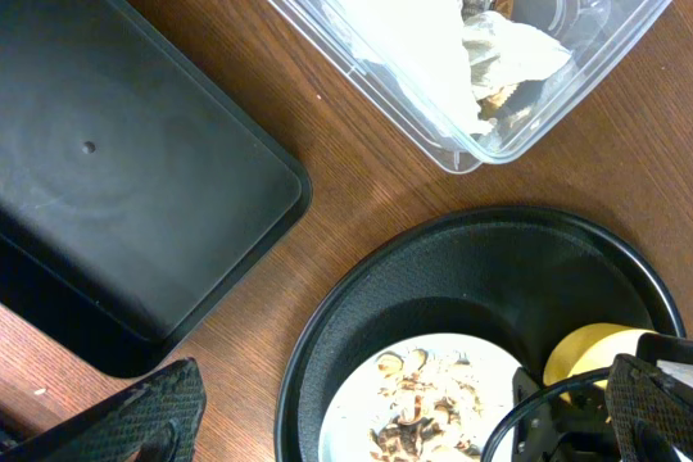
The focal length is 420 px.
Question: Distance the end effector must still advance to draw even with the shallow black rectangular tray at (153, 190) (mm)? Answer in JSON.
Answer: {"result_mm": 203}

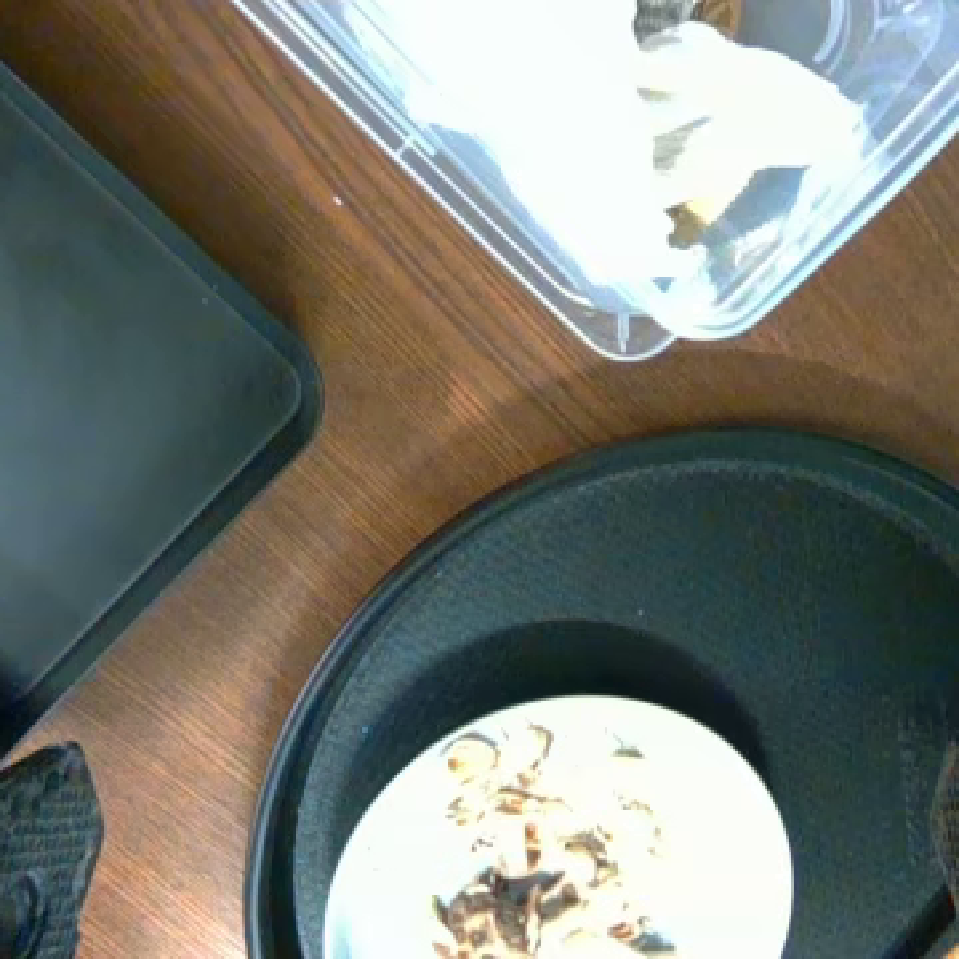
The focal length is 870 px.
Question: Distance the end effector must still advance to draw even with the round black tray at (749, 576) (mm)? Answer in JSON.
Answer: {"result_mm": 226}

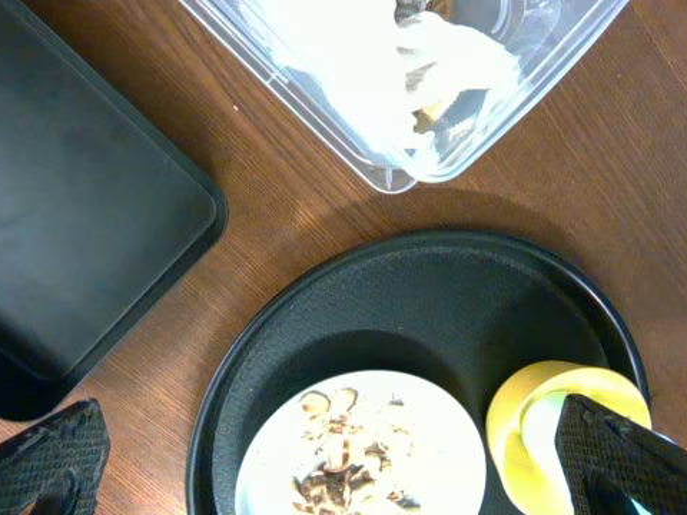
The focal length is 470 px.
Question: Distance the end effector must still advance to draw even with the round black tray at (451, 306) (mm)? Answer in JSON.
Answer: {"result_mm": 226}

